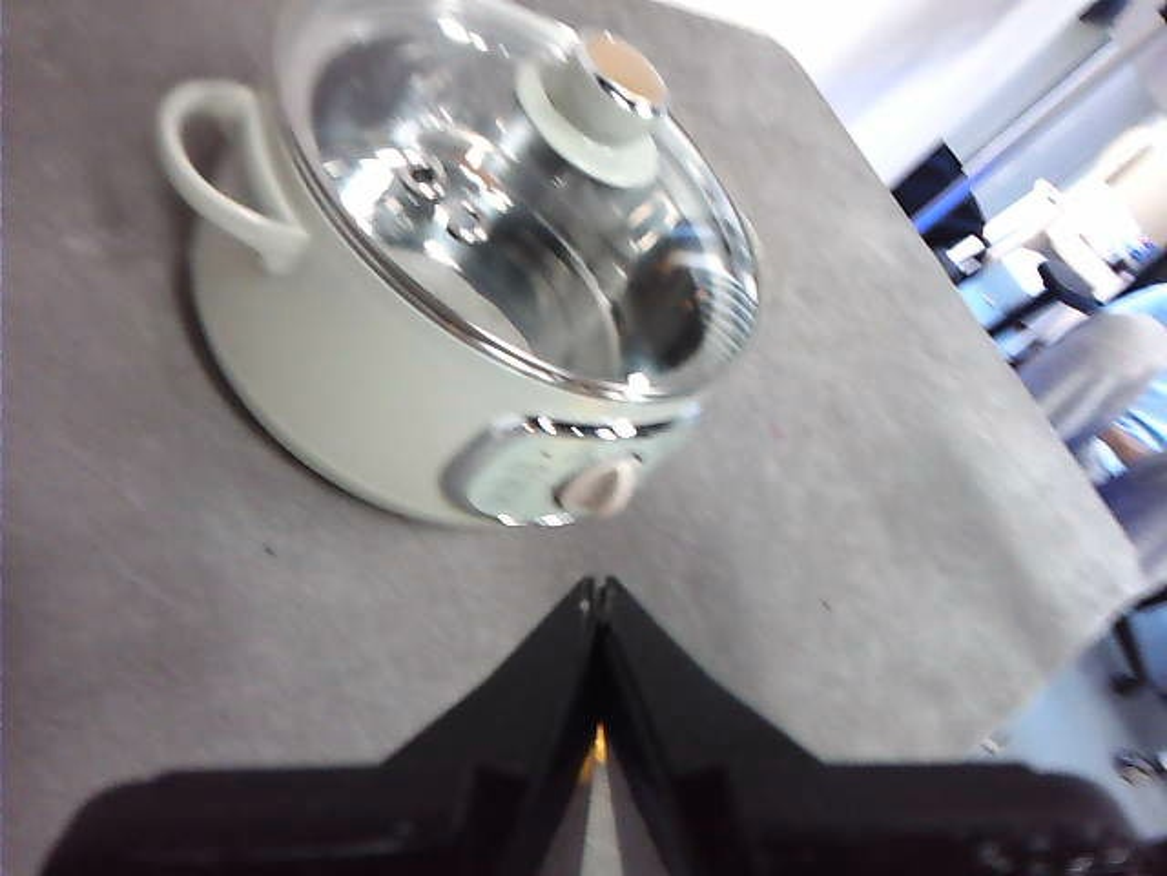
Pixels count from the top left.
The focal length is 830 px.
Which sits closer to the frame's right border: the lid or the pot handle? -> the lid
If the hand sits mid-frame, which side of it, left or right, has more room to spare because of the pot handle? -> right
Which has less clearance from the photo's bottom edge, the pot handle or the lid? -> the lid
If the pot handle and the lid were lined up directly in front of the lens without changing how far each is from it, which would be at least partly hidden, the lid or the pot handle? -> the lid
